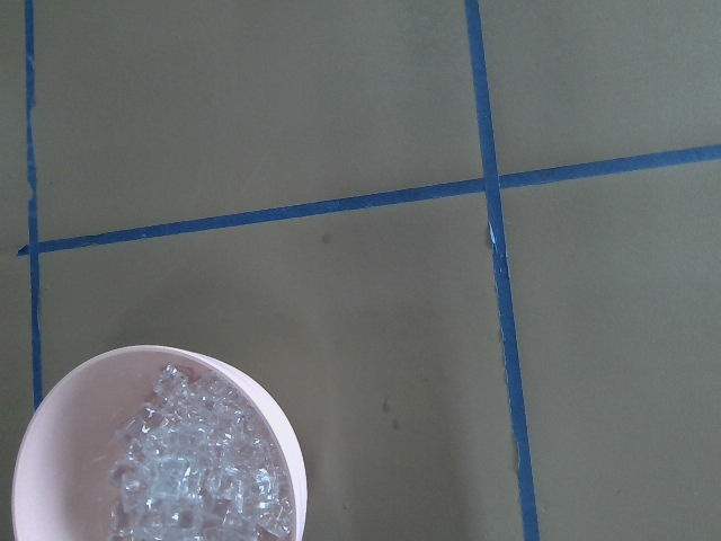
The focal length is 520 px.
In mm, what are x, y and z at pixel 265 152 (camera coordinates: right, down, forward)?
(-79, -95, 427)

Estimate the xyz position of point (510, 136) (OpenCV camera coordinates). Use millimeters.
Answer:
(110, -97, 385)

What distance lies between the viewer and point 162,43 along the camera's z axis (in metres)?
0.46

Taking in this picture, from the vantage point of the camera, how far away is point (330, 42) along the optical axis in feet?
1.38

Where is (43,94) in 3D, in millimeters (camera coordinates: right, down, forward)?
(-295, -162, 481)

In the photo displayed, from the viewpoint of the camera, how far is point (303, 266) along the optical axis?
41.4 centimetres

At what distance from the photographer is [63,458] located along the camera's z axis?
372mm

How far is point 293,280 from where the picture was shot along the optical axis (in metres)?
0.41

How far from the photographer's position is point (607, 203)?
1.205 feet

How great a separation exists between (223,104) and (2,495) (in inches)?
15.63

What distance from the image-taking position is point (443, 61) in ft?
1.31

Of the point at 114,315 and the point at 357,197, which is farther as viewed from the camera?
the point at 114,315

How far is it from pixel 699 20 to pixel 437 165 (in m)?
0.20

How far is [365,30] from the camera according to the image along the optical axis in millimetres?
415

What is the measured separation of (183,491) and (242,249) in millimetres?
186

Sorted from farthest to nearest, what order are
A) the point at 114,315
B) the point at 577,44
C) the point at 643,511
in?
1. the point at 114,315
2. the point at 577,44
3. the point at 643,511

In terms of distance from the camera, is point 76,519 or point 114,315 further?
point 114,315

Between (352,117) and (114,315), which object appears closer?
(352,117)

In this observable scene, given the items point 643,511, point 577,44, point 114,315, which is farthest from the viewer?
point 114,315

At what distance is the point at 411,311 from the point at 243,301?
0.14 m

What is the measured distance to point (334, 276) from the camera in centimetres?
40.8

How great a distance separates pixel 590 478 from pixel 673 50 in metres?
0.30

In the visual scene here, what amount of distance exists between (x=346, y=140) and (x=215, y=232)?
0.13 meters
